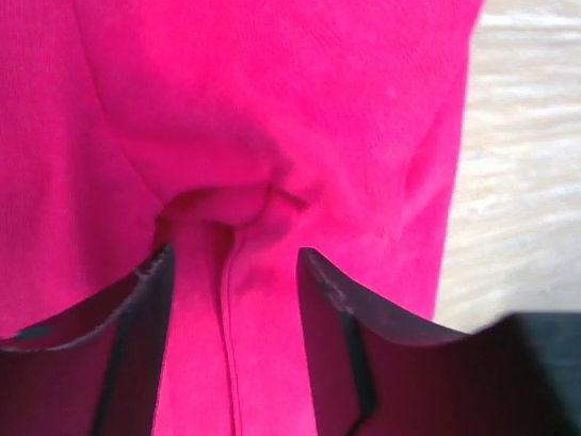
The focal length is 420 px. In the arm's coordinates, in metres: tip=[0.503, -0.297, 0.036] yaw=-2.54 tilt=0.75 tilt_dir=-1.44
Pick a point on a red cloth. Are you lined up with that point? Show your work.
Red cloth: pixel (241, 103)
Where the gripper would land, going straight down: (225, 242)
Gap right in the image ≈ 0.003 m
Gap up in the image ≈ 0.051 m
Image right, in the arm's axes = (cos(yaw), sin(yaw)) = (cos(-2.54), sin(-2.54)) = (-0.824, -0.566)
Image up, in the arm's axes = (-sin(yaw), cos(yaw)) = (0.566, -0.824)
Move = gap right · image right + gap up · image up = 0.003 · (-0.824, -0.566) + 0.051 · (0.566, -0.824) = (0.026, -0.044) m
New position = tip + move = (0.503, -0.297) + (0.026, -0.044) = (0.529, -0.341) m
Length of the move = √(0.026² + (-0.044)²) = 0.051 m
Lined up (within 0.02 m)? 0.051 ≥ 0.02, so no
